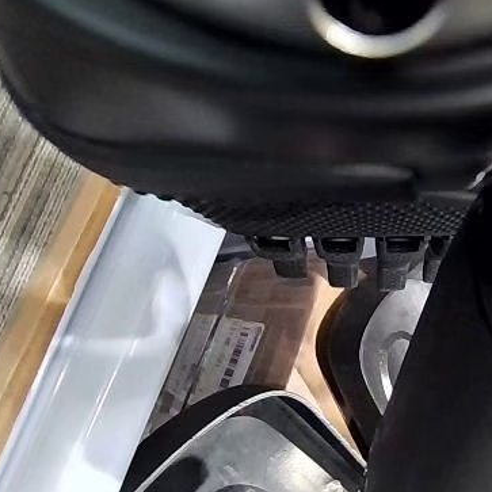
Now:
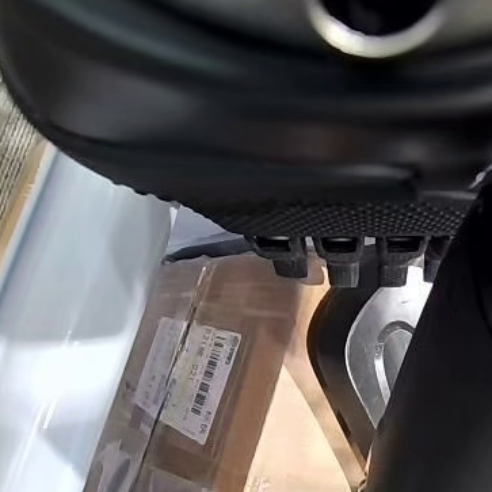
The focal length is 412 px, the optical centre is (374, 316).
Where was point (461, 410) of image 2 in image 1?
on the gripper
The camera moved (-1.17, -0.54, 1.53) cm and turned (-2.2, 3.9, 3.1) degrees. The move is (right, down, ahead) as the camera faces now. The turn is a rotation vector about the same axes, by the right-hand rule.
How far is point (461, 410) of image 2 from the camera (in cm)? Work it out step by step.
In image 1: it moves with the camera, so can't triangulate
Depth ≈ 7.2 cm
